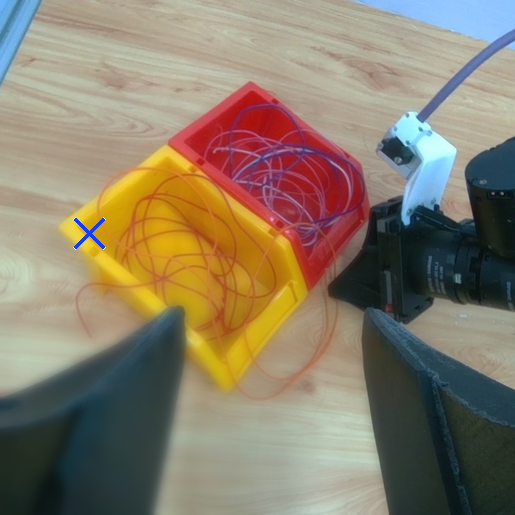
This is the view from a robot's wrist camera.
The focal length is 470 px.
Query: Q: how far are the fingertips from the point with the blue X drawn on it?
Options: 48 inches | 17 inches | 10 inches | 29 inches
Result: 10 inches
